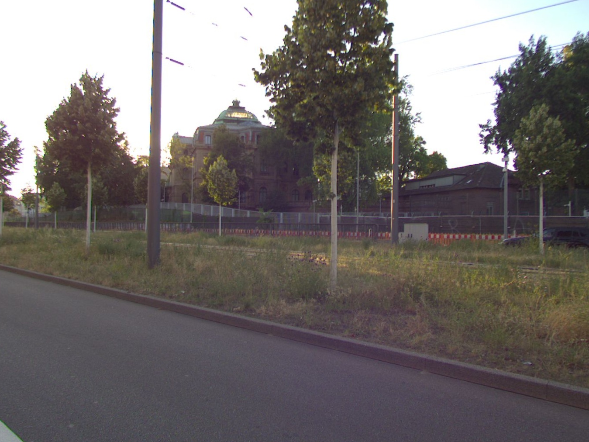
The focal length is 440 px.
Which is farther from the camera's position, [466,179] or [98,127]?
[466,179]

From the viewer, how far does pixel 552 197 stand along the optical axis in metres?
50.3

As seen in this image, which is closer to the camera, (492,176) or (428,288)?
(428,288)

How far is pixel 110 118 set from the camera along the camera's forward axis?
45.0ft

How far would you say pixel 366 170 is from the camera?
190ft

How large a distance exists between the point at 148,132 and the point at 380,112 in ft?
20.5

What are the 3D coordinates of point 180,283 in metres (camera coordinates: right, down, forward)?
(-2.38, 1.26, 8.95)

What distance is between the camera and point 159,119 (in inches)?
454

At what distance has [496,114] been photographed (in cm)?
4292

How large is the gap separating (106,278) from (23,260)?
6.65 m

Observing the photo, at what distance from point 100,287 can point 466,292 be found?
695 cm

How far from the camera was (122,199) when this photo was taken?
71846mm

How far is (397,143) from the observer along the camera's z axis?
22.1 m

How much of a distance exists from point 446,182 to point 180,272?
60959 millimetres

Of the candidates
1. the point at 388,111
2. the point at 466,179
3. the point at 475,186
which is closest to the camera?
the point at 388,111

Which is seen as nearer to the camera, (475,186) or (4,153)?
(4,153)

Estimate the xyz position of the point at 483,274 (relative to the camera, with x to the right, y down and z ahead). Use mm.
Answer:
(3786, 1045, 8998)

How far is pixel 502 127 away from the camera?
132 feet

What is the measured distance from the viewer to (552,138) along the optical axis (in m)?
17.6

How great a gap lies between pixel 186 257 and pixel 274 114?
5182 mm

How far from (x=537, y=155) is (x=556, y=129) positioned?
114 cm

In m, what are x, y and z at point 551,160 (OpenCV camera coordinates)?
(10.72, -2.49, 18.88)

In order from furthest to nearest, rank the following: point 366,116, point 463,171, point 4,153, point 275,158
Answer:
point 275,158, point 463,171, point 4,153, point 366,116
